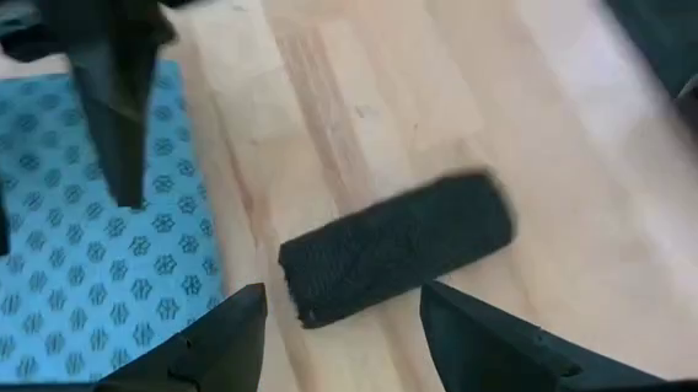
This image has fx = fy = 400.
Operator: check: width of the black rectangular bar < 100 millimetres?
Robot: yep
Operator: Estimate the actual length of the black rectangular bar. [millimeters]
Robot: roughly 115 millimetres
Operator: What's the distance from my viewpoint to the black rectangular bar in millimeters?
Robot: roughly 188 millimetres
